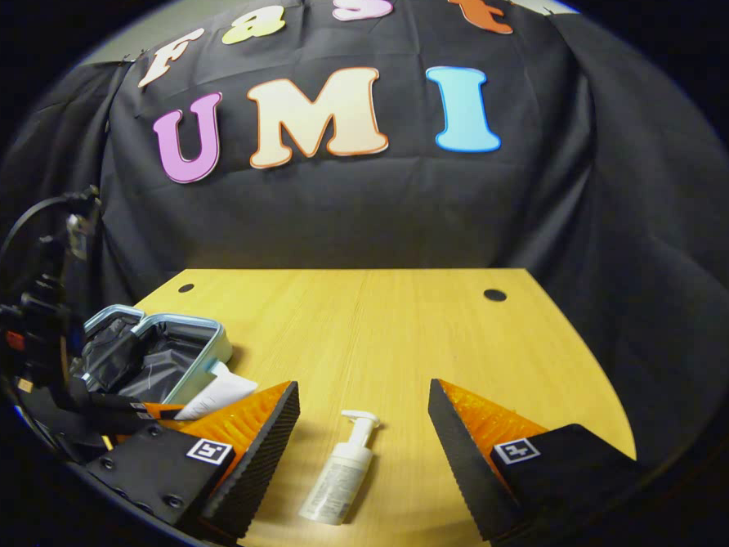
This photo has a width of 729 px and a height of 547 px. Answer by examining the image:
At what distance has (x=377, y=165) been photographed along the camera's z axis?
63.8 cm

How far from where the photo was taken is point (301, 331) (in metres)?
0.537

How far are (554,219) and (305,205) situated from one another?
30.12 inches

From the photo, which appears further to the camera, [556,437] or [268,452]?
[268,452]

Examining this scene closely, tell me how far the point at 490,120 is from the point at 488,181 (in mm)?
206

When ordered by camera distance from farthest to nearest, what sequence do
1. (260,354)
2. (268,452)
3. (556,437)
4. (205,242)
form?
(205,242) → (260,354) → (268,452) → (556,437)

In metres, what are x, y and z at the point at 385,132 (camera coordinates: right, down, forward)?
(0.054, -0.420, 0.596)

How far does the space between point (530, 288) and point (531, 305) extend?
95 mm

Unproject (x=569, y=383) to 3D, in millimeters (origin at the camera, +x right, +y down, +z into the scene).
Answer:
(368, 223, 320)

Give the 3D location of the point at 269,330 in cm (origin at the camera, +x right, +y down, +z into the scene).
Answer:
(-21.1, 14.3, 53.9)

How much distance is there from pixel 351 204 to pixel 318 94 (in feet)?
1.260

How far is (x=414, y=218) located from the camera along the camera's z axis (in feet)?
2.279

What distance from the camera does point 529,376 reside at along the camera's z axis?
365 millimetres

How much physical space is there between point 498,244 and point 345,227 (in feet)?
1.505

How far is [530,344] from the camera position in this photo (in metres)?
0.438

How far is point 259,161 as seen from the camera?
0.648 metres

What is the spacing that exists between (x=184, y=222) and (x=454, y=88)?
3.263 feet

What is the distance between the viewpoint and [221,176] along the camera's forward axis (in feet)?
2.208

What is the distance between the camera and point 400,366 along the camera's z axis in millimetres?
434

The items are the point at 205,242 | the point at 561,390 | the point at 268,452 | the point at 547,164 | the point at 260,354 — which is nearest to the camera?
the point at 268,452

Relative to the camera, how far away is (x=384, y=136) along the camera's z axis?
0.601m

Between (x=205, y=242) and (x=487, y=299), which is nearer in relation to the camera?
(x=487, y=299)

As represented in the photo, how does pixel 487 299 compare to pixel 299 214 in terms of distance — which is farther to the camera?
pixel 299 214
